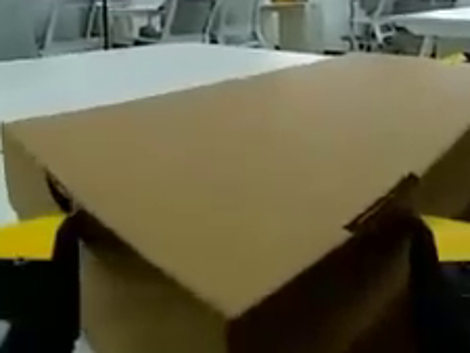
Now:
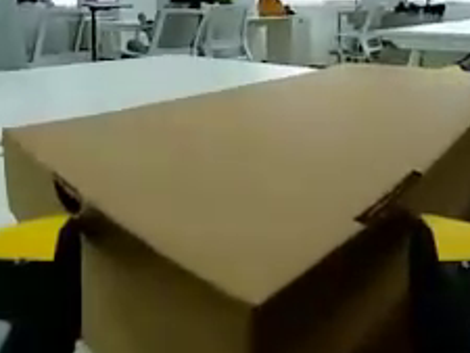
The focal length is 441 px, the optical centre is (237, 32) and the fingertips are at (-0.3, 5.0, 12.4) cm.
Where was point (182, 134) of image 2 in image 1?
[182, 128]
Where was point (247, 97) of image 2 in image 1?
[249, 89]
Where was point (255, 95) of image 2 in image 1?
[258, 87]
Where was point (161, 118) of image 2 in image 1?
[160, 111]
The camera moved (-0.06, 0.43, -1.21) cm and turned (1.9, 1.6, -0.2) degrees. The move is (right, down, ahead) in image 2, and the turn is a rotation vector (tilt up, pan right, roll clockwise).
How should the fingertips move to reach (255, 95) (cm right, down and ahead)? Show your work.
Same point in image 1: (258, 87)
Lens distortion: small
Corrected for the turn = (258, 87) rotated by (-1.9, -1.6, 0.2) degrees = (246, 102)
Parallax in x = 246 - 255 = -9 px, too small to triangulate
Estimated depth ≈ 23.2 cm
Right of the camera = (x - centre x) × depth / focal length = (255 - 237) × 23.2 / 441 = 0.9 cm
Down from the camera = (y - centre y) × depth / focal length = (95 - 32) × 23.2 / 441 = 3.3 cm
Offset = (right, down, depth) - fingertips = (0.9, 3.3, 23.2) - (-0.3, 5.0, 12.4) = (1.2, -1.7, 10.8) cm
Between the fingers? no
